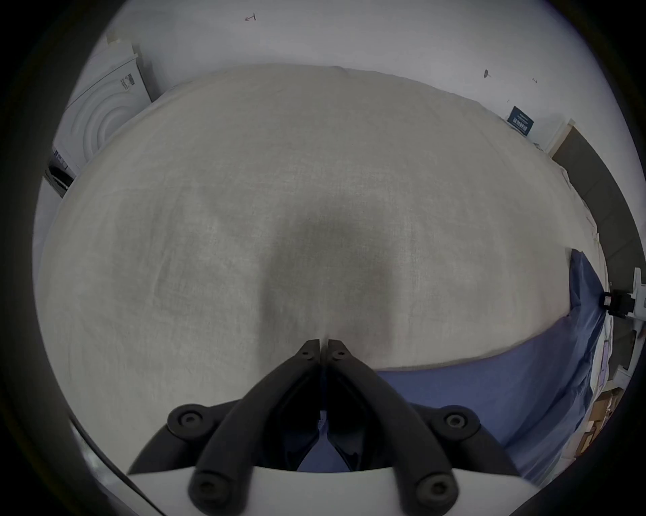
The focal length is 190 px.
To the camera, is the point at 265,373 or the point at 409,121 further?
the point at 409,121

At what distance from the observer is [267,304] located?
122 millimetres

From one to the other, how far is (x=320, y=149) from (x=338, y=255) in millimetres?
126

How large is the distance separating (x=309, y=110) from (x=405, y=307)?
28.8 centimetres

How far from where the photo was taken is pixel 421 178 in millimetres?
176

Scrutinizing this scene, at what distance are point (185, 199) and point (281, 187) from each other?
10.4 cm

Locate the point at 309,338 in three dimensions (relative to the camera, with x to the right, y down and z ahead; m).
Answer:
(-0.009, 0.051, 0.115)

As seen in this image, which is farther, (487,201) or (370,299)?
(487,201)

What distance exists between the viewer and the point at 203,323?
0.373 ft

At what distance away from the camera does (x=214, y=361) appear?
10.4 cm

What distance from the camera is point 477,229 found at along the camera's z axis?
15.6 cm

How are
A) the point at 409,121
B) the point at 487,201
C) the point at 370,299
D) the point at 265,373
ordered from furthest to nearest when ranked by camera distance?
the point at 409,121 → the point at 487,201 → the point at 370,299 → the point at 265,373

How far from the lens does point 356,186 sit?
0.164 meters

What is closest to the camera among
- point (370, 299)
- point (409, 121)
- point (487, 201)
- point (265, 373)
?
point (265, 373)

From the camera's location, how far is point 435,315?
12.3 centimetres

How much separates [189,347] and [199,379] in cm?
2.4

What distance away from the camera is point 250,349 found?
0.361 ft

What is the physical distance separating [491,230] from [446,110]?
0.373 metres

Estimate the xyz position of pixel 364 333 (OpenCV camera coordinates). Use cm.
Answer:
(2.7, 4.9, 11.8)

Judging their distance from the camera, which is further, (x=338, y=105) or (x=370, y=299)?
(x=338, y=105)

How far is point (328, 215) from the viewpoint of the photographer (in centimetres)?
15.1

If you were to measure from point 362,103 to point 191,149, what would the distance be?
0.281 meters

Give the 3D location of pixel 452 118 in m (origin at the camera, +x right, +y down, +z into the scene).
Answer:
(0.288, -0.314, 0.283)
